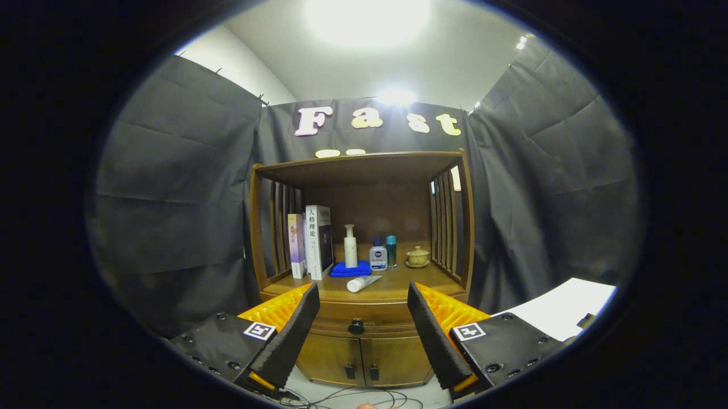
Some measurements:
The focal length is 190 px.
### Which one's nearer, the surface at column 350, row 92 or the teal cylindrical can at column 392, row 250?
teal cylindrical can at column 392, row 250

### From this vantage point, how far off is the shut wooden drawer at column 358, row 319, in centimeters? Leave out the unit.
38.1

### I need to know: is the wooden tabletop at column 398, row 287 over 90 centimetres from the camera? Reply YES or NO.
NO.

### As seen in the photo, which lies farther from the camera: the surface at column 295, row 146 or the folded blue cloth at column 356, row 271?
surface at column 295, row 146

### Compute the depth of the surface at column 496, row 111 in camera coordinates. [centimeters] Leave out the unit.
100.2

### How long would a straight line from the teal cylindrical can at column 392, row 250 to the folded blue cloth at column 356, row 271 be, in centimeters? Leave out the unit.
15.3

